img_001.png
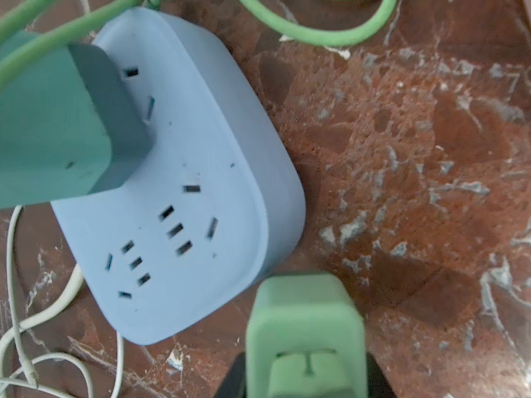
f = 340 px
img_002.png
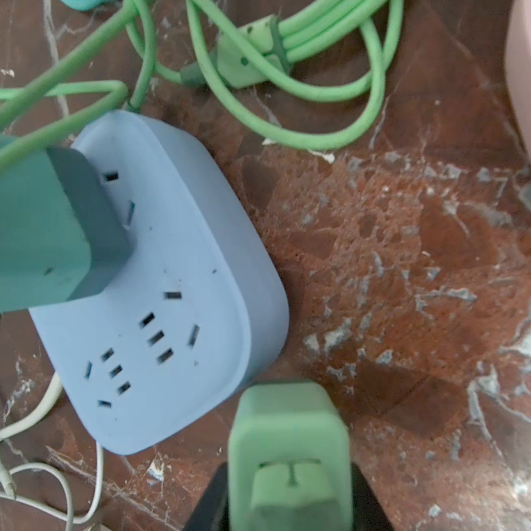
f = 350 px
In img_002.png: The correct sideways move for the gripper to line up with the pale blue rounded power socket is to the left.
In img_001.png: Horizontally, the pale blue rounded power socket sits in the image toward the left.
